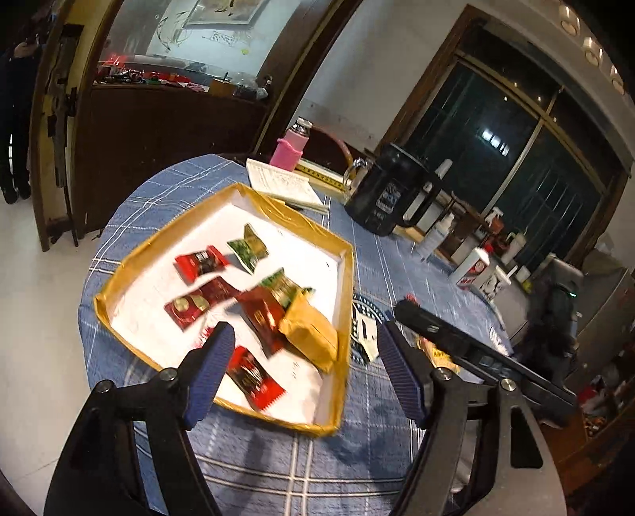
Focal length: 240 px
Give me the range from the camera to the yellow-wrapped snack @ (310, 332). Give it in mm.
roughly 231 millimeters
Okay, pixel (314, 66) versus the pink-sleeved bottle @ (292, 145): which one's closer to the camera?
the pink-sleeved bottle @ (292, 145)
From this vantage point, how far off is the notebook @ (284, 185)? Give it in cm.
roughly 58.0 centimeters
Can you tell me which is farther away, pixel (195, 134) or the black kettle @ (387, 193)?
pixel (195, 134)
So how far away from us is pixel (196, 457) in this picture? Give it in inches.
roughly 5.0 inches
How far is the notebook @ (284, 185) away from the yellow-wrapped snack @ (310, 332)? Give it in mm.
roughly 435 millimeters
